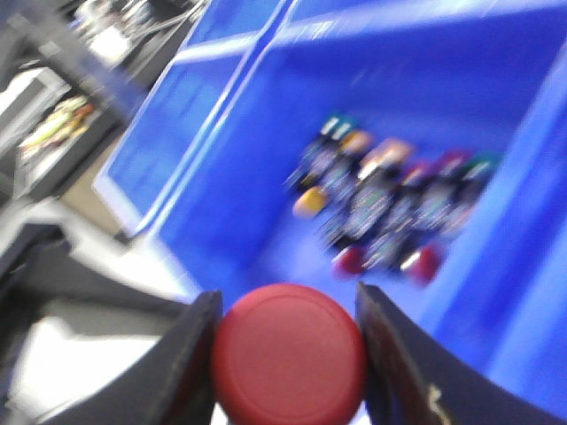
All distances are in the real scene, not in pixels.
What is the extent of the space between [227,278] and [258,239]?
7.4 cm

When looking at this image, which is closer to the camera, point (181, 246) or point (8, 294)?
point (8, 294)

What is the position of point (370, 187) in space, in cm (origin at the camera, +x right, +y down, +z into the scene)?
(9.8, -1.9, 50.8)

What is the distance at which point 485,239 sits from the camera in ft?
0.798

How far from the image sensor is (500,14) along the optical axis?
0.329 meters

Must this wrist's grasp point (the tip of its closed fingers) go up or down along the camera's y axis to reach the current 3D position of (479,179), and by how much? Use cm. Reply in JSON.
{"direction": "up", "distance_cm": 5.4}

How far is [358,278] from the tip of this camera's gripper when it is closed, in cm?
39.8

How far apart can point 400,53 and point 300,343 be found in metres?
0.425

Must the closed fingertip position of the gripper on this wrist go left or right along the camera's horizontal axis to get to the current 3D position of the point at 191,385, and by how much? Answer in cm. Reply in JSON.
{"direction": "left", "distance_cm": 1.8}

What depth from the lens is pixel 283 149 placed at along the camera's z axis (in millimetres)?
650

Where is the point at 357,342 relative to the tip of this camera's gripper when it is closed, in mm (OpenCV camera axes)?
(15, -1, -21)

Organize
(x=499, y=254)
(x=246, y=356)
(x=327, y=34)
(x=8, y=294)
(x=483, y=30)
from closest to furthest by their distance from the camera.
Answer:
1. (x=246, y=356)
2. (x=8, y=294)
3. (x=499, y=254)
4. (x=483, y=30)
5. (x=327, y=34)

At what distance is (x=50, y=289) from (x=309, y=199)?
433 millimetres

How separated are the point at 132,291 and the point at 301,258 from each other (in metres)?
0.407

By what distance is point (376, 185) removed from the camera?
502mm

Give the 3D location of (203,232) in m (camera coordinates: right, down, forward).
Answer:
(-0.118, 0.041, 0.610)

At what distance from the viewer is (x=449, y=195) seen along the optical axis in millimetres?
423

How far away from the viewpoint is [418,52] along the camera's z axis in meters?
0.439

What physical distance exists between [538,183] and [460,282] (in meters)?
0.076

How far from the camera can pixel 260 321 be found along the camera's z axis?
0.096m

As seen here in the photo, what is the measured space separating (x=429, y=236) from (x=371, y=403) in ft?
1.169

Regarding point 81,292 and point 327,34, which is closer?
point 81,292

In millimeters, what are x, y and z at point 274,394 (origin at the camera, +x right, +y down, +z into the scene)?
(-3, 39, 88)

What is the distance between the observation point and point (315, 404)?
0.088 metres

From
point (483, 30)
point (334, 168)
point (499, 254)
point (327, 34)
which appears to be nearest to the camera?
point (499, 254)

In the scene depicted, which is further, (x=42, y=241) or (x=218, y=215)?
(x=218, y=215)

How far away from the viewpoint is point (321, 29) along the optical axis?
0.507m
